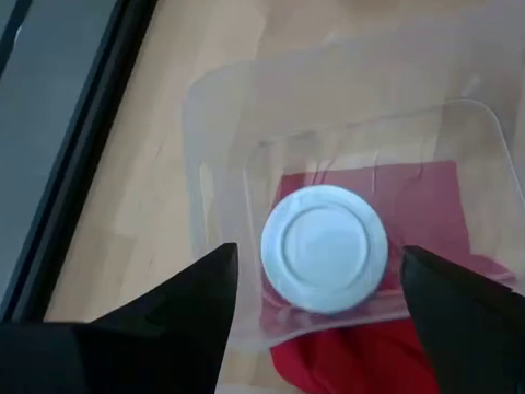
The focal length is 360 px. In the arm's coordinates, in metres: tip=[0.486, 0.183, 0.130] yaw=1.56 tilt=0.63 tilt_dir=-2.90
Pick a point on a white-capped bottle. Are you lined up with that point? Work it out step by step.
White-capped bottle: at (322, 248)
Going straight down, the gripper lands at: (315, 266)
Error right in the picture ≈ 0.003 m
Error up in the picture ≈ 0.006 m
Picture right, in the arm's axes = (cos(yaw), sin(yaw)) = (cos(1.56), sin(1.56)) = (0.011, 1.000)
Picture up, in the arm's axes = (-sin(yaw), cos(yaw)) = (-1.000, 0.011)
Move = error right * picture right + error up * picture up = 0.003 * (0.011, 1.000) + 0.006 * (-1.000, 0.011) = (-0.006, 0.003) m
Target = tip + move = (0.486, 0.183) + (-0.006, 0.003) = (0.480, 0.186) m
Length of the move = sqrt((-0.006)^2 + 0.003^2) = 0.007 m
Lined up (within 0.02 m)? 0.007 < 0.02, so yes
